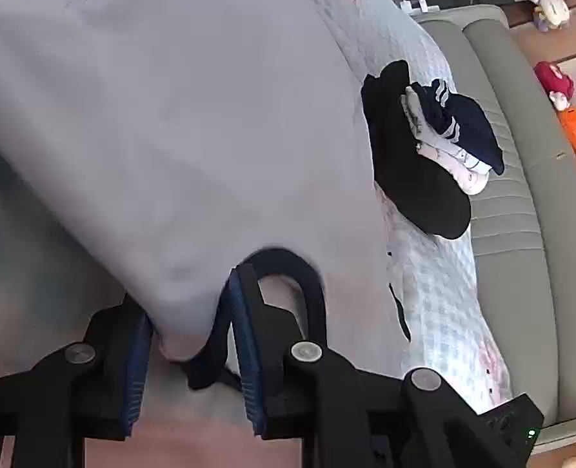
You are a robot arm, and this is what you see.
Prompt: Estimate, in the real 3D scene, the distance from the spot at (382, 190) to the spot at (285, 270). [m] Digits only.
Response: 0.407

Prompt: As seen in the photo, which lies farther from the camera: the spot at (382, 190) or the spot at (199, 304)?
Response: spot at (382, 190)

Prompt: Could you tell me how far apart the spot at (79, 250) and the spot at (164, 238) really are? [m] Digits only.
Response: 0.027

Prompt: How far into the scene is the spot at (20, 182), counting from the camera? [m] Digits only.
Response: 0.089

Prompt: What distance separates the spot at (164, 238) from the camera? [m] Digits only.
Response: 0.120

